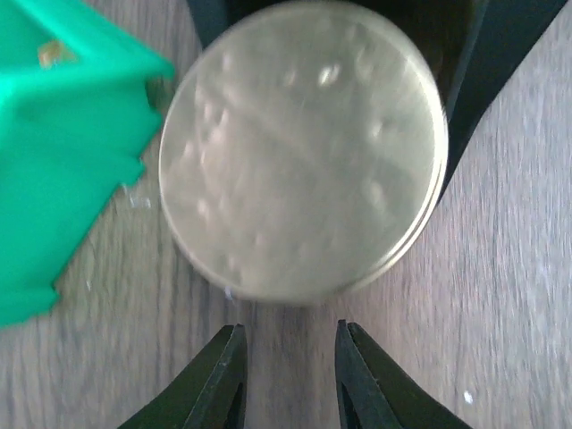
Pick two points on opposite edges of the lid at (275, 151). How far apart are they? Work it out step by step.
Real size ≈ 7.9 cm
Edge pixels: (161, 151), (446, 151)
Size in the image = 446 - 161 = 285 px
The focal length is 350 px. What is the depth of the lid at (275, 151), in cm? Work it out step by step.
Distance = focal length × real size / size in the image = 350 × 7.9 / 285 = 9.7 cm
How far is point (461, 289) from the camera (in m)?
0.14
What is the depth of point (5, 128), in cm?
12.2
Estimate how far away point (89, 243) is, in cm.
19.9
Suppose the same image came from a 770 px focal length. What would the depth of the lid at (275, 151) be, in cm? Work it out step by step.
Distance = focal length × real size / size in the image = 770 × 7.9 / 285 = 21.3 cm
